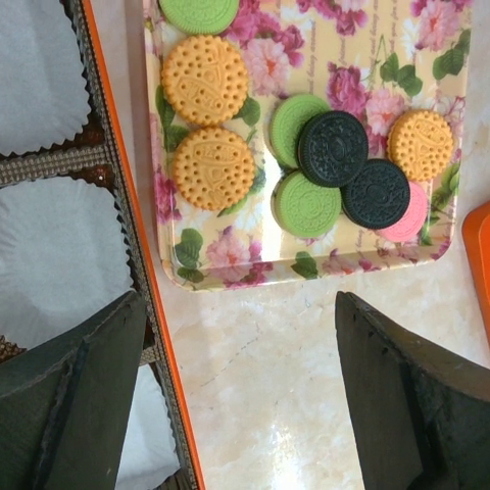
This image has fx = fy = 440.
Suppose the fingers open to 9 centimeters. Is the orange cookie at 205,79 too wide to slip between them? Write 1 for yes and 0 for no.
0
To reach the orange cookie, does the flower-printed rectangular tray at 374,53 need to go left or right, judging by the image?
left
